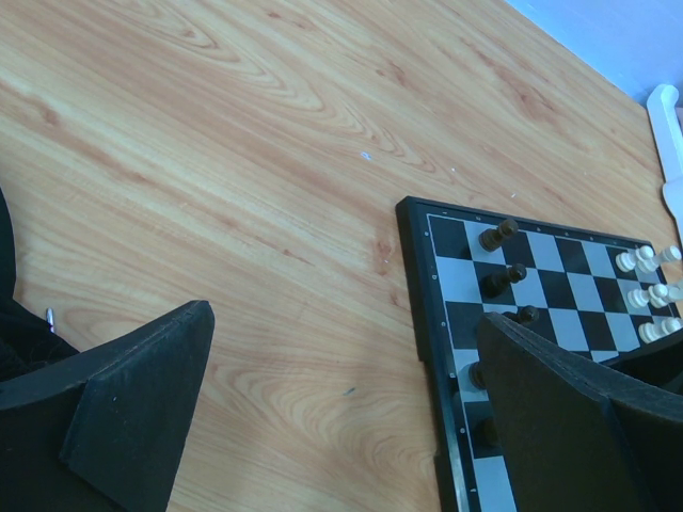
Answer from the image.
Q1. How far from the camera would you say the spot at pixel (x=392, y=348) is? No need to be exact.
A1. 284 mm

Q2. Is the spot at pixel (x=225, y=449) nearer to the camera than the spot at pixel (x=499, y=306), or the other way round?
A2. the spot at pixel (x=225, y=449)

Q3. Quick one: depth of the board at (x=568, y=283)? No need to be exact.
A3. 357 mm

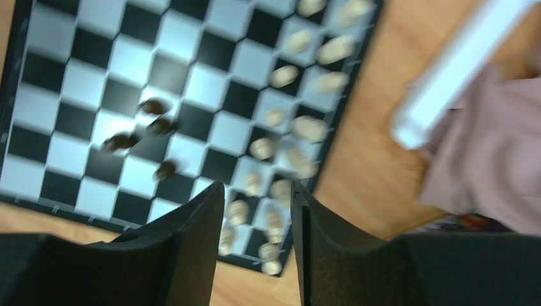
Q4. How far from the camera would you say the spot at pixel (x=175, y=164) is? No need to be exact.
A4. 250 mm

Q5. Is the board at (x=96, y=83) nearer to the camera than the spot at pixel (x=366, y=245), or the other way round?
A5. the spot at pixel (x=366, y=245)

Q6. Quick one: depth of the spot at pixel (x=254, y=69)? No need to be exact.
A6. 240 mm

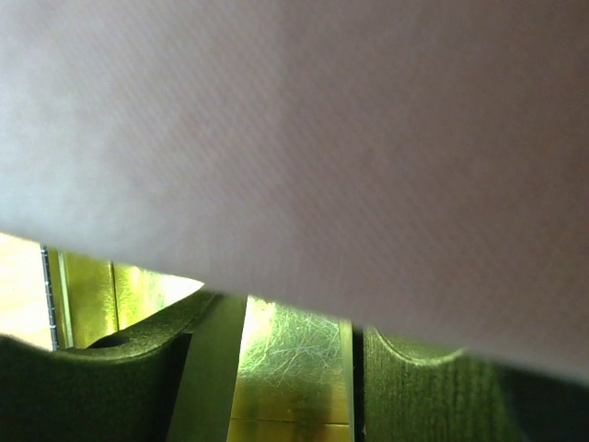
Q7. How far from the camera would you say the spot at pixel (x=277, y=353) is? No need to be exact.
A7. 208 mm

Q8. Is the tray at (x=289, y=359) nearer to the camera than the spot at pixel (x=425, y=389), or the other way round?
A8. the spot at pixel (x=425, y=389)

Q9. Quick one: depth of the spot at pixel (x=206, y=401)? No need to be exact.
A9. 88 mm

